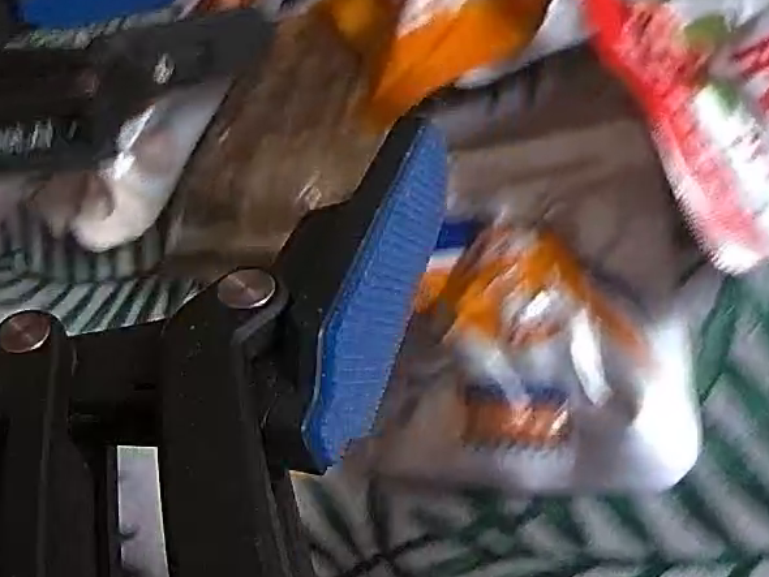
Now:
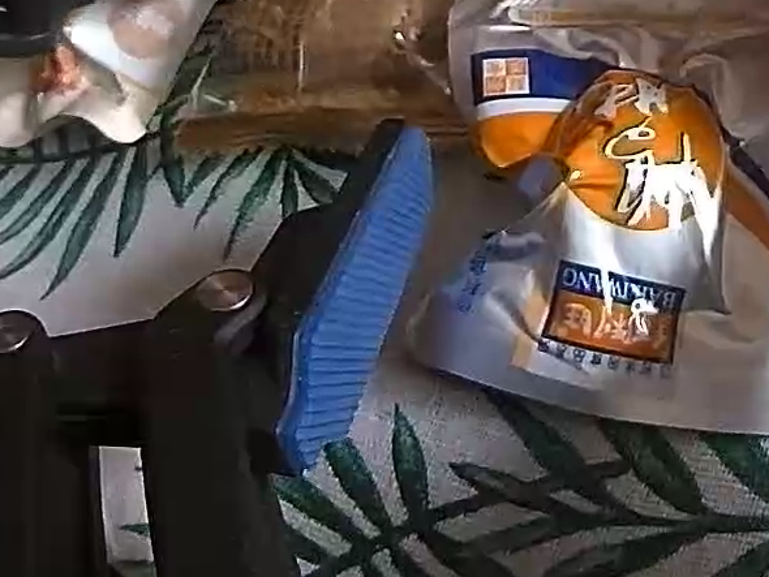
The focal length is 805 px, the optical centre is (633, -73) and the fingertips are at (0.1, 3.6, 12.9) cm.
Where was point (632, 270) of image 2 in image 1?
[520, 380]
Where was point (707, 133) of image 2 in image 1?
[571, 263]
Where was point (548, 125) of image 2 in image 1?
[445, 276]
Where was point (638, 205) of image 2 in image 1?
[517, 329]
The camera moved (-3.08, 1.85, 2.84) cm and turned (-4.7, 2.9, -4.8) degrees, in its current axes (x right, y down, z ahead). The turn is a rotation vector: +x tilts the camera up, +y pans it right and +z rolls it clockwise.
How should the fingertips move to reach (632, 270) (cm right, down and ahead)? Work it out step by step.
In image 1: (520, 380)
Lens distortion: too large to triangulate
Depth by eye ≈ 10.5 cm
Right of the camera ≈ 0.0 cm
Down from the camera ≈ 4.8 cm
From the fingertips = (right, down, depth) - fingertips = (0.0, 4.8, 10.5) - (0.1, 3.6, 12.9) = (-0.1, 1.2, -2.4) cm
Would the fingertips close on that exact spot? maybe
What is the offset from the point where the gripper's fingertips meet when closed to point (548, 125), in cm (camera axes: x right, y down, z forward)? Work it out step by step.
In image 1: (445, 276)
Lens distortion: too large to triangulate
Depth by eye ≈ 12.3 cm
Right of the camera = (x - centre x) * depth / focal length = (548 - 633) * 12.3 / 805 = -1.3 cm
Down from the camera = (y - centre y) * depth / focal length = (125 - (-73)) * 12.3 / 805 = 3.0 cm
From the fingertips = (right, down, depth) - fingertips = (-1.3, 3.0, 12.3) - (0.1, 3.6, 12.9) = (-1.4, -0.6, -0.6) cm
Would the fingertips close on that exact spot? yes
